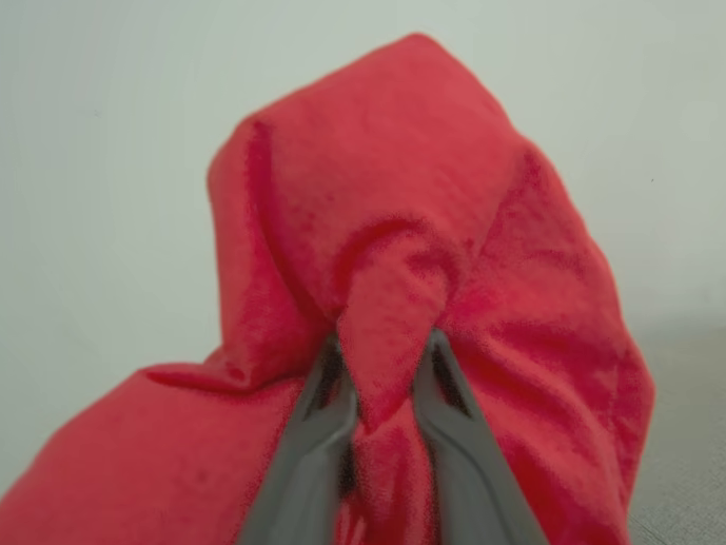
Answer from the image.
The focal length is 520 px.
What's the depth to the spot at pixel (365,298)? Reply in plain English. The camera sees the spot at pixel (365,298) at a depth of 3.7 inches.
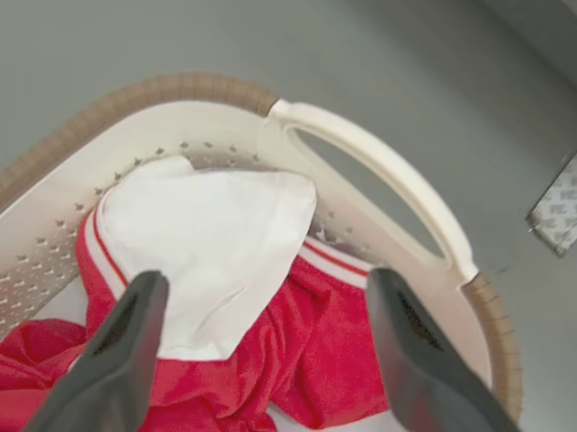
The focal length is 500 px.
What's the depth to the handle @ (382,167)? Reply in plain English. The camera sees the handle @ (382,167) at a depth of 8.2 inches.
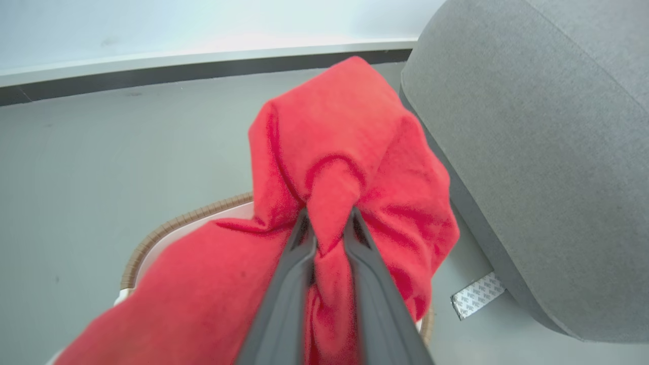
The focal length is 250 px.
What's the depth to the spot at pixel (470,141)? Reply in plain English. The camera sees the spot at pixel (470,141) at a depth of 15.5 inches.
